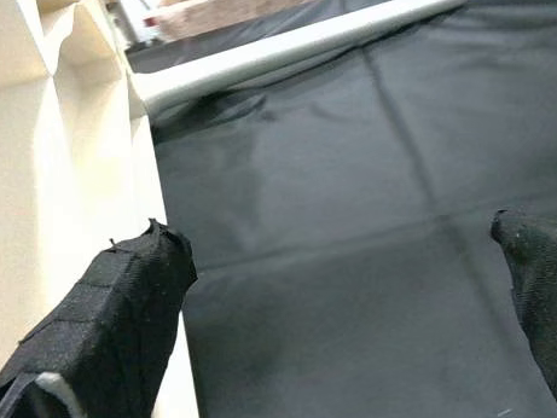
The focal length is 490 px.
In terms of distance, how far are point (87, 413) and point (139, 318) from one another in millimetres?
16

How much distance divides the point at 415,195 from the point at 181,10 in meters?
0.902

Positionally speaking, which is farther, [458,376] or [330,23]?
[330,23]

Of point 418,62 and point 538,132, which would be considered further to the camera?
point 418,62

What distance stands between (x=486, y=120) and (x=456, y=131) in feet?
0.070

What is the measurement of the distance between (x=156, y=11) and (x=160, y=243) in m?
1.067

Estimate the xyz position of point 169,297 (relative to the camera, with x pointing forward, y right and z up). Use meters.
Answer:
(0.092, -0.020, -0.016)

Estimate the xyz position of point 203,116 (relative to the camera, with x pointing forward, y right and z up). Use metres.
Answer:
(0.453, -0.069, 0.086)

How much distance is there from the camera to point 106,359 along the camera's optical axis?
0.226 ft

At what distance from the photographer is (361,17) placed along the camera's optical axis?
45.4 cm

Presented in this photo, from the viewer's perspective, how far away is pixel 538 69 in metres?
0.337

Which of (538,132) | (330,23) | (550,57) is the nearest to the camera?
(538,132)

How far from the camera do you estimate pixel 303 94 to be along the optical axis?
0.424 metres

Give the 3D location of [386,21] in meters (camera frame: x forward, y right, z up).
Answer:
(0.458, 0.104, 0.181)

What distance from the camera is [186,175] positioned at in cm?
37.1

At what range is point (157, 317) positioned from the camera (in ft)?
0.281

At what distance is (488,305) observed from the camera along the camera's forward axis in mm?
194

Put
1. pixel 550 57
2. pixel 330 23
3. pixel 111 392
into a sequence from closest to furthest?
pixel 111 392
pixel 550 57
pixel 330 23

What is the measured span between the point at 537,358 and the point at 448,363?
3.94 inches

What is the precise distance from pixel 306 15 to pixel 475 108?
35.2cm

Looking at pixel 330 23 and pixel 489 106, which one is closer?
pixel 489 106

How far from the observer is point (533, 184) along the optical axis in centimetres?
24.4

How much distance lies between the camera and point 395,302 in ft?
0.693
